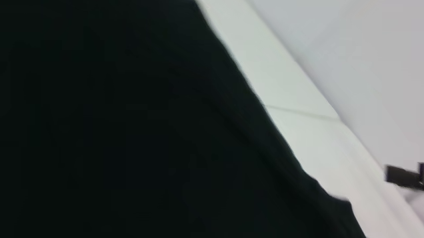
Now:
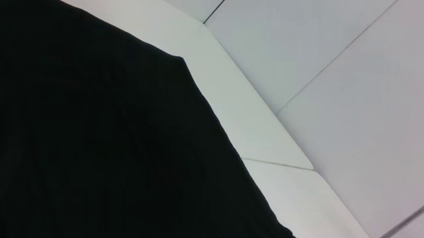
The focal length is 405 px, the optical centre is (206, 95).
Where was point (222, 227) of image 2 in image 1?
[242, 175]
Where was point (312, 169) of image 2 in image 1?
[337, 118]
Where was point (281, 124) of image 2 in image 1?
[303, 72]
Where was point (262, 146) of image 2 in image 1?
[284, 94]
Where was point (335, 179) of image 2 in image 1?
[362, 128]
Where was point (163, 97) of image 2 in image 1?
[176, 40]
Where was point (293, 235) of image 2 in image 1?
[320, 185]
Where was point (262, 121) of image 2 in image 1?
[283, 69]
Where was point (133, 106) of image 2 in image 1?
[142, 47]
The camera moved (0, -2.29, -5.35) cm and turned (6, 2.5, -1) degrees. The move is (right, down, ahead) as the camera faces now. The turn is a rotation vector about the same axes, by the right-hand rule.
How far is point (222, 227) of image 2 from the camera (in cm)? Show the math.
In image 1: (242, 175)
Lens distortion: small
Corrected for the turn = (242, 175) rotated by (-6, -2.5, 1) degrees = (223, 220)
Shift in y = 220 − 227 = -7 px, too small to triangulate
Estimated depth ≈ 49.8 cm
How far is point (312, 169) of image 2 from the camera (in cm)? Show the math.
In image 1: (337, 118)
Lens distortion: small
Corrected for the turn = (337, 118) rotated by (-6, -2.5, 1) degrees = (318, 163)
Shift in x = 318 − 312 = 6 px, too small to triangulate
Estimated depth ≈ 95.5 cm
